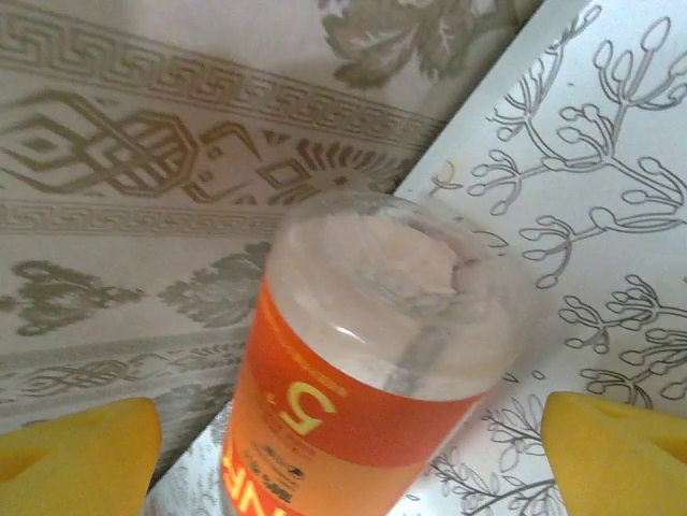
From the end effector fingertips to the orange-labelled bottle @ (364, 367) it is 0.03m.
